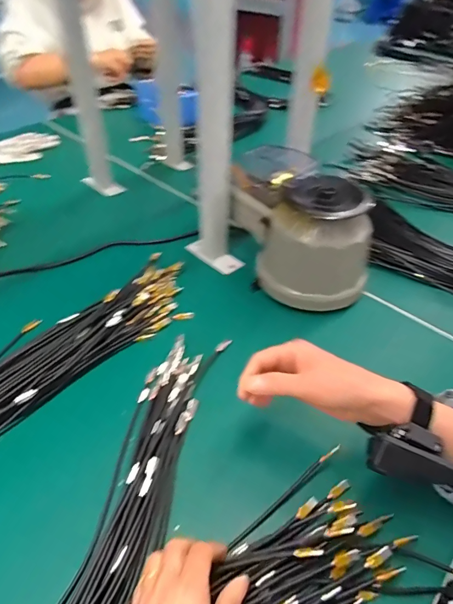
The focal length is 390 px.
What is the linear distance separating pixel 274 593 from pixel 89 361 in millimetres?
309

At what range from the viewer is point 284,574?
32.5cm

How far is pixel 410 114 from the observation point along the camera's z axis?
1.084m

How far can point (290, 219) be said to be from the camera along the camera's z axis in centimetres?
50.3

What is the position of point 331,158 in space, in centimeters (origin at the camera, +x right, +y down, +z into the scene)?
(25.9, -35.4, 97.3)

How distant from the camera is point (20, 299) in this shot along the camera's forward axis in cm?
64.0

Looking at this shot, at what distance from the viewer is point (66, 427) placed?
0.505m

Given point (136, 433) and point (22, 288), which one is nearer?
point (136, 433)

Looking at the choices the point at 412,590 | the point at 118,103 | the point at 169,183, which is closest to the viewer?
the point at 412,590

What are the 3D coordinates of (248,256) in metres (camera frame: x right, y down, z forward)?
(0.036, -0.074, 0.641)

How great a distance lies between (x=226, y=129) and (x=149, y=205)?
14.26 inches

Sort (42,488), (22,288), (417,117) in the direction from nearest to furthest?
(42,488), (22,288), (417,117)

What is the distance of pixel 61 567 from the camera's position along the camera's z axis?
0.444 metres

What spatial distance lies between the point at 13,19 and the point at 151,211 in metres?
0.926

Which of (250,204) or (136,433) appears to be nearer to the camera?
(136,433)

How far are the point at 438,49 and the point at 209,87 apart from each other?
5.663ft

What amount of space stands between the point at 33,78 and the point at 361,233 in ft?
3.531

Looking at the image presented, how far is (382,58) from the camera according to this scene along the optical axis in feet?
6.149

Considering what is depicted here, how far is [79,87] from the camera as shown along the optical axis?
72.3cm

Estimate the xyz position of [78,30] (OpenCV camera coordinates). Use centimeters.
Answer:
(-24.1, -44.0, 64.0)

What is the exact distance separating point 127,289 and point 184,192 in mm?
331

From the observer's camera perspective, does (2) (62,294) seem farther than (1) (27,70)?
No

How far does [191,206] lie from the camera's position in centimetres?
80.2
